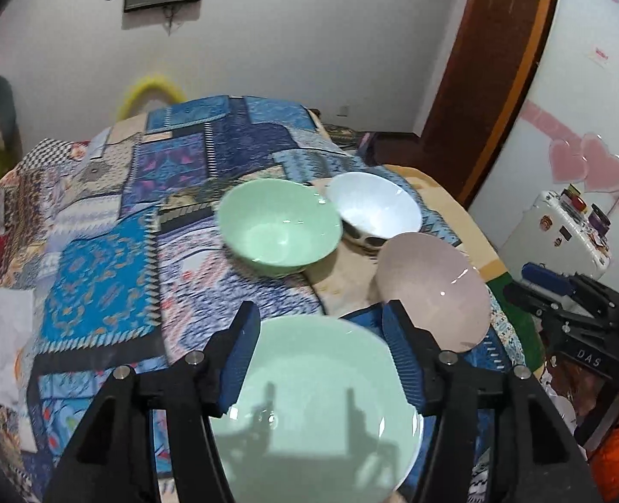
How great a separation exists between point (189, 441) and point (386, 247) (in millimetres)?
267

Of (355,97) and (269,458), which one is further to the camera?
(355,97)

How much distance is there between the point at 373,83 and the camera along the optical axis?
1.606 metres

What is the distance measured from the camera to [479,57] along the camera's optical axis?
1266mm

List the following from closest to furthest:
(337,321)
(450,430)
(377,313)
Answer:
(450,430) → (337,321) → (377,313)

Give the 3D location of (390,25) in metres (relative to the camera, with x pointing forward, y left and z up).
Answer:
(1.238, -0.529, 1.531)

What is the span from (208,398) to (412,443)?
0.204m

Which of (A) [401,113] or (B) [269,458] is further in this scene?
(A) [401,113]

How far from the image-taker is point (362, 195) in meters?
0.411

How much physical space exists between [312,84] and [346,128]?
1.222 feet

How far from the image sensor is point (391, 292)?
1.001ft

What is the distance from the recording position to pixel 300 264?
261 mm

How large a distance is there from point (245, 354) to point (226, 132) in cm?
63.8

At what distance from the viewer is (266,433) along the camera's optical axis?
186 mm

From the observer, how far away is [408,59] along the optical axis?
151.1 cm

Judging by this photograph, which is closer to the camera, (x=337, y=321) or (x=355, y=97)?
(x=337, y=321)

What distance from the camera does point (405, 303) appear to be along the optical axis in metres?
0.299

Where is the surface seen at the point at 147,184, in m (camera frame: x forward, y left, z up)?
(0.474, 0.347, 0.137)

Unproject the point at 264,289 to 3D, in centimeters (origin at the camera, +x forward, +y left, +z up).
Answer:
(27.7, 4.8, -4.0)

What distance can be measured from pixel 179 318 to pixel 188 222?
13.9cm

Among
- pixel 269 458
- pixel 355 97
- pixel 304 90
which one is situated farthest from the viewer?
pixel 355 97

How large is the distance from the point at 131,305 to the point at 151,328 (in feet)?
0.137

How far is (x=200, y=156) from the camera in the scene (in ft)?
1.879
